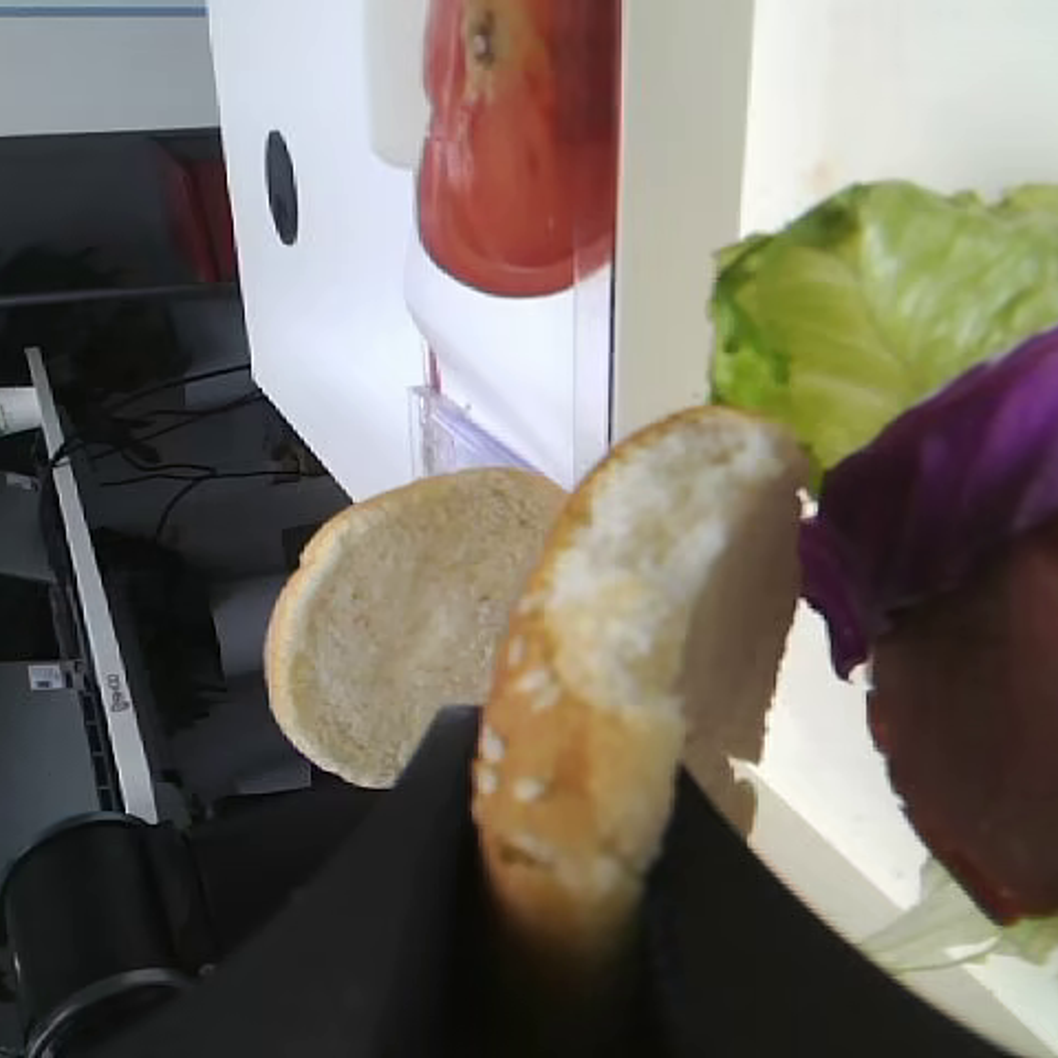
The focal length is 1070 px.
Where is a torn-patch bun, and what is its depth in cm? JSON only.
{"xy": [649, 622], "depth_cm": 8.3}
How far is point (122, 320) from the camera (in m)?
2.55
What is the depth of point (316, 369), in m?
0.56
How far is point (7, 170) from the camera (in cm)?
250.9
